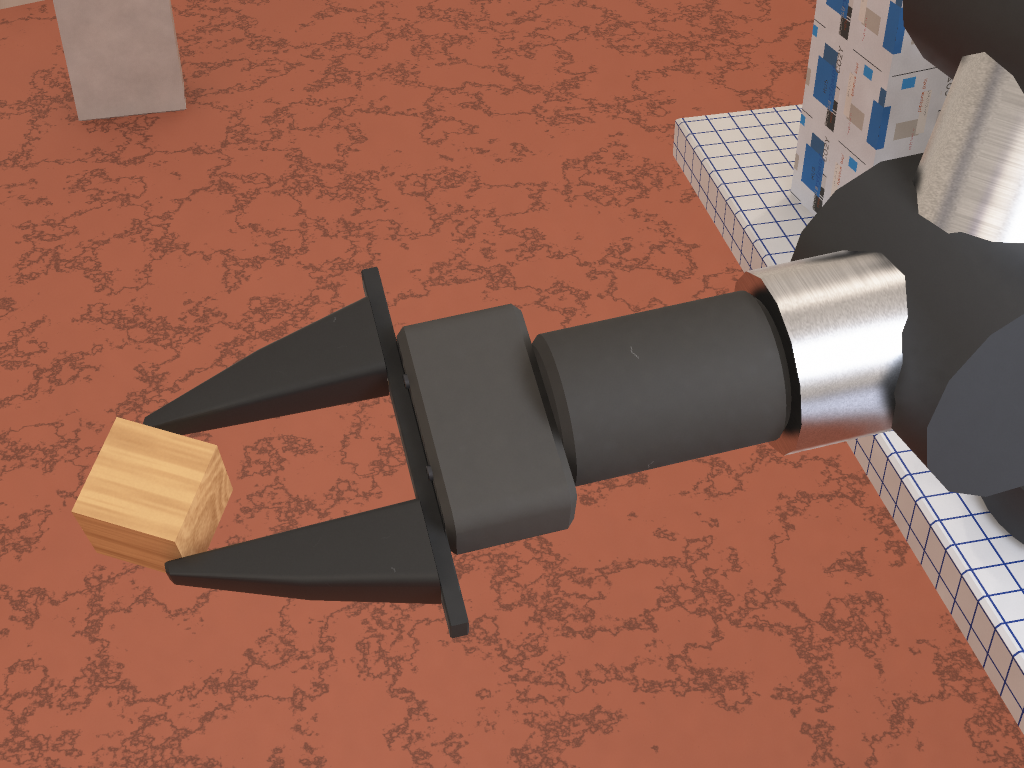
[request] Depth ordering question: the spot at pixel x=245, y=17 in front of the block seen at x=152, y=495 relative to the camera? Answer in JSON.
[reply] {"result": false}
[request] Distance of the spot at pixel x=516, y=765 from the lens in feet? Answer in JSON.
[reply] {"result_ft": 5.2}
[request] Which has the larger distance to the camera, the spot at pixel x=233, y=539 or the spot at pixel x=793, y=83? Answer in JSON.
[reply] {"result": "spot at pixel x=793, y=83"}
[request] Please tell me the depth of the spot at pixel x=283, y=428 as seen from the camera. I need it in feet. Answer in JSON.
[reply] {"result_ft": 6.6}
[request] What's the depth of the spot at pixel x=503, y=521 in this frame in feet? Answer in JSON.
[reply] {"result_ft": 1.5}
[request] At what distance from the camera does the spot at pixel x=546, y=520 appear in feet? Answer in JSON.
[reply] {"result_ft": 1.5}
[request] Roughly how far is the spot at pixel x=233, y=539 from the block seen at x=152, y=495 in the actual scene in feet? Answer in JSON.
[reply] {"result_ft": 4.7}
